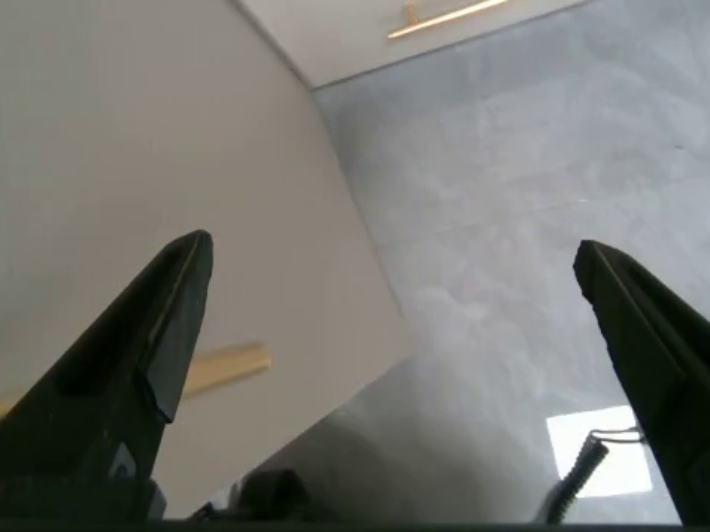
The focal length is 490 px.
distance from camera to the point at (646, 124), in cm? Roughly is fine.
Around 61 centimetres
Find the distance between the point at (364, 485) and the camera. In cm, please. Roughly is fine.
Around 72 centimetres
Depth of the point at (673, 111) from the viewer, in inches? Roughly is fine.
Around 24 inches
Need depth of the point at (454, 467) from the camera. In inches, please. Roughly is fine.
Around 27 inches
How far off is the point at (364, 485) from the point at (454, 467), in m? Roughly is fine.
Around 0.14 metres
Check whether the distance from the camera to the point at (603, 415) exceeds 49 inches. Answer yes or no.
No
